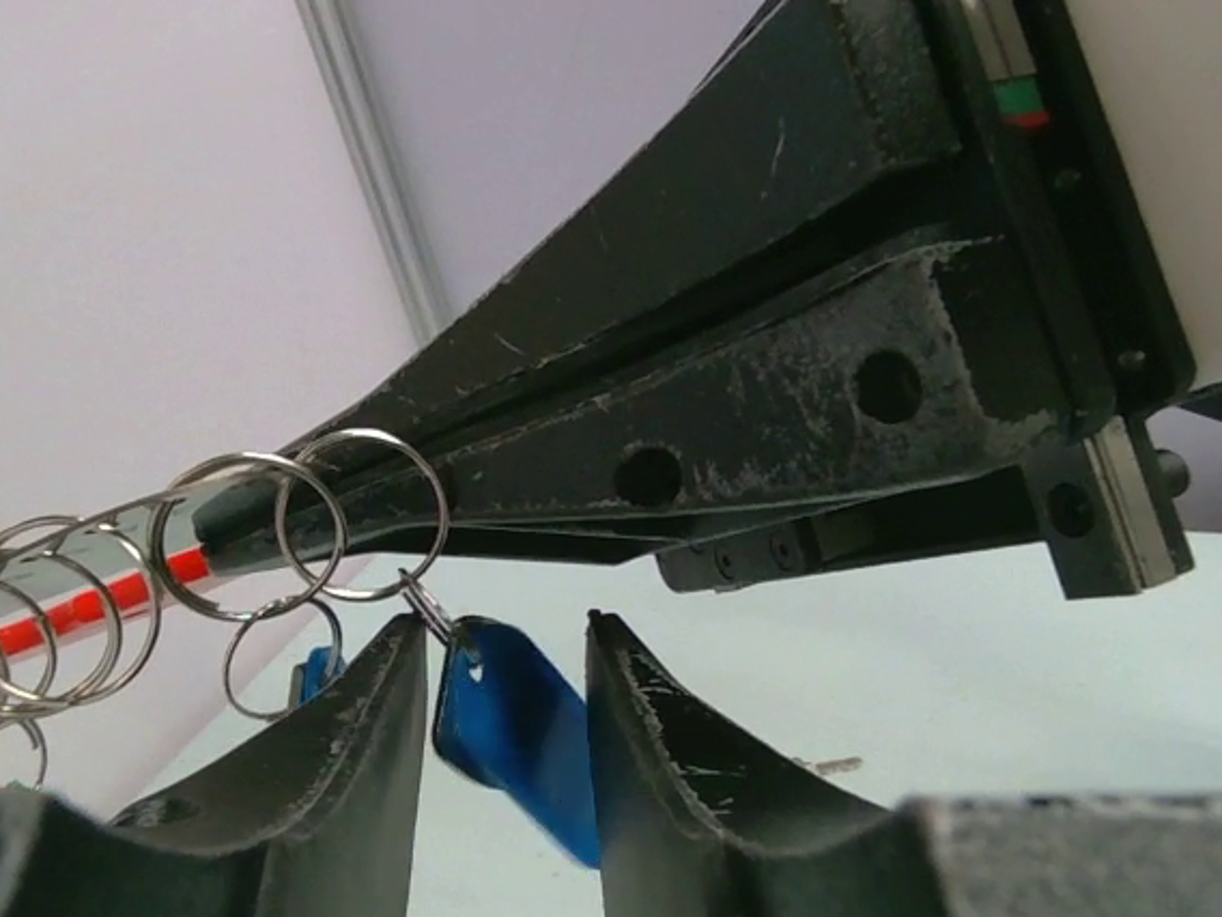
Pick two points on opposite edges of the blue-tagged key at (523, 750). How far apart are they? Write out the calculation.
Physical size ≈ 2.0 cm
Endpoints: (494, 789), (572, 686)
Size in pixels = √((572 - 494)² + (789 - 686)²) = 129 px
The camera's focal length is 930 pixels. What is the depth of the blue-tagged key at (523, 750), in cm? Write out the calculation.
Distance = focal length · physical size / size in pixels = 930 · 2.0 / 129 = 14.4 cm
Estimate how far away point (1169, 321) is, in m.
0.090
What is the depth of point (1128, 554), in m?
0.097
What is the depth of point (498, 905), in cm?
53.0
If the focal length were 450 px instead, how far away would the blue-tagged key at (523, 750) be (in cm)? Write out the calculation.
Distance = focal length · physical size / size in pixels = 450 · 2.0 / 129 = 7.0 cm
